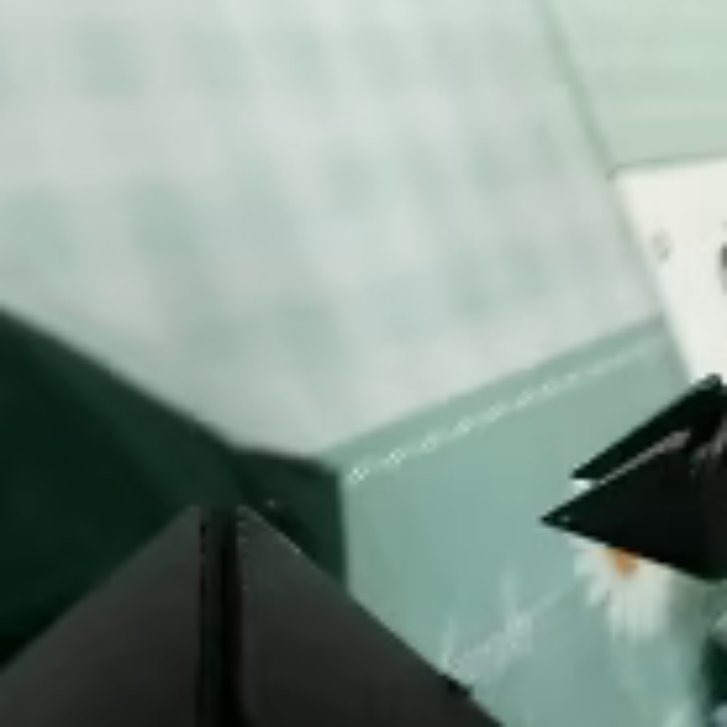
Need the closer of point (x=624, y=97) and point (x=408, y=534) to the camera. point (x=408, y=534)
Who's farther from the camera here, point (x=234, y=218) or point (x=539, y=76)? point (x=539, y=76)
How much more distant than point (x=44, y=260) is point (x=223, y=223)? 89 millimetres
